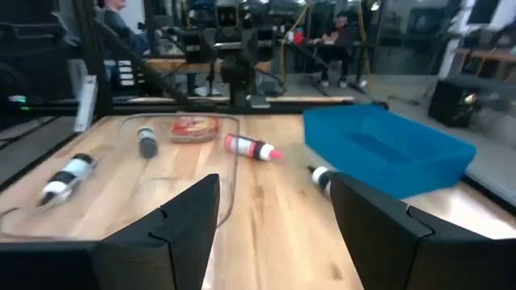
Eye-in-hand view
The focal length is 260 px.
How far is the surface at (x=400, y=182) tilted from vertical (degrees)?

around 5°

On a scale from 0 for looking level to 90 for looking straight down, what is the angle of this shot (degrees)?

around 26°

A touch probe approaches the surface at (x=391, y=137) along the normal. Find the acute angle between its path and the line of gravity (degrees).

around 82°

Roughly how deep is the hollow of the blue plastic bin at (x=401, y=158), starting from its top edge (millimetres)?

around 62 millimetres

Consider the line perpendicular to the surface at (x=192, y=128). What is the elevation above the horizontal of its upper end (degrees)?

around 84°

